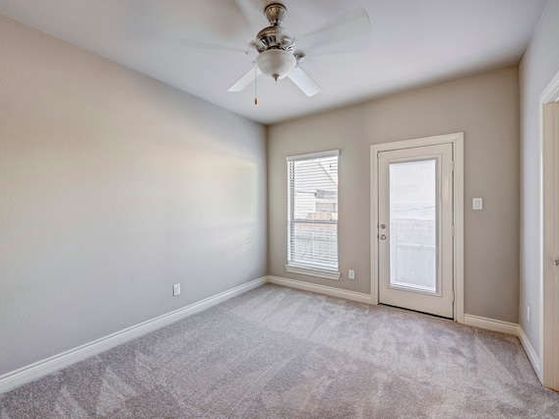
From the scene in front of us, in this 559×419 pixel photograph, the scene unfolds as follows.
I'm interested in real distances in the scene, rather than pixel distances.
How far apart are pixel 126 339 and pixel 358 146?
11.2 ft

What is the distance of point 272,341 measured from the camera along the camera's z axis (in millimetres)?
2536

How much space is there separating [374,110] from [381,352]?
9.03ft

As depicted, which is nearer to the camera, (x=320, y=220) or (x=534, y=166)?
(x=534, y=166)

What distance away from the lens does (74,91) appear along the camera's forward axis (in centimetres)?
224

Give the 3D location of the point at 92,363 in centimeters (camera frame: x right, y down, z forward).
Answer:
(-155, 128, 221)

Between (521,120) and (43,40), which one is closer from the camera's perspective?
(43,40)

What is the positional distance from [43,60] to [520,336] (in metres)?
4.76

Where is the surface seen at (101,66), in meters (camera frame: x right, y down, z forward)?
(-1.60, -1.29, 2.41)

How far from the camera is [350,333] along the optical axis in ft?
8.71

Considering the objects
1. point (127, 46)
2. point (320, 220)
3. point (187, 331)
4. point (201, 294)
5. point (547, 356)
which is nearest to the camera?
point (547, 356)

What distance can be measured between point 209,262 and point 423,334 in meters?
2.53

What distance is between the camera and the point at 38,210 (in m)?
2.06

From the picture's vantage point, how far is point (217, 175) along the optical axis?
3.53 m

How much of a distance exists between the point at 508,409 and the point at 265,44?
2.91 m

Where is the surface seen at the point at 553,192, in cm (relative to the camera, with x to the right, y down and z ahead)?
(190, -12, 181)

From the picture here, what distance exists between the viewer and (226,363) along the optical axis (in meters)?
2.19

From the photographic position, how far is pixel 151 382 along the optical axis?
196cm

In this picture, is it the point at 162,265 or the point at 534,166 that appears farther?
the point at 162,265

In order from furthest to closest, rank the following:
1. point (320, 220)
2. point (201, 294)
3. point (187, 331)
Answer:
point (320, 220)
point (201, 294)
point (187, 331)

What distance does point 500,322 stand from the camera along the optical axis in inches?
104

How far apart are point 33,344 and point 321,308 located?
2724 mm

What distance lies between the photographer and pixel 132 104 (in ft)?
8.66
